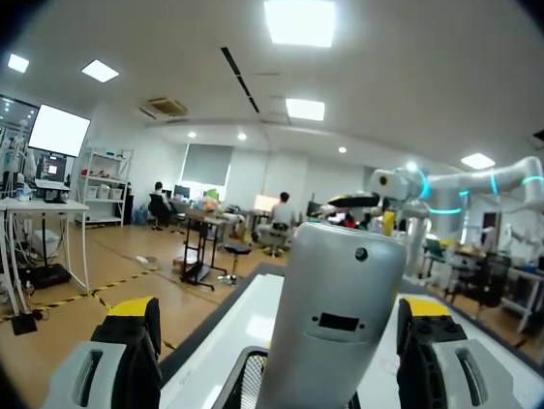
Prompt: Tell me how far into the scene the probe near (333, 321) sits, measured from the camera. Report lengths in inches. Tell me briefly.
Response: The distance from the camera to the probe near (333, 321) is 2.3 in.

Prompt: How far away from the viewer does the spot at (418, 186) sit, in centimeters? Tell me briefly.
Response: From where the picture was taken, the spot at (418, 186) is about 45.5 cm away.

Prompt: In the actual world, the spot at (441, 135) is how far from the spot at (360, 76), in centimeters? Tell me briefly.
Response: Measured point to point, the spot at (441, 135) and the spot at (360, 76) are 190.9 cm apart.

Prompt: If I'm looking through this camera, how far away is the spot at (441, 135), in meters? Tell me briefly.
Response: In camera coordinates, the spot at (441, 135) has a depth of 2.430 m.

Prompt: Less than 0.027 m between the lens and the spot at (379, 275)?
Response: nope

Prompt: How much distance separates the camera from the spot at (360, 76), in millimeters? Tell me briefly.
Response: Seen from the camera, the spot at (360, 76) lies at a depth of 1922 mm.

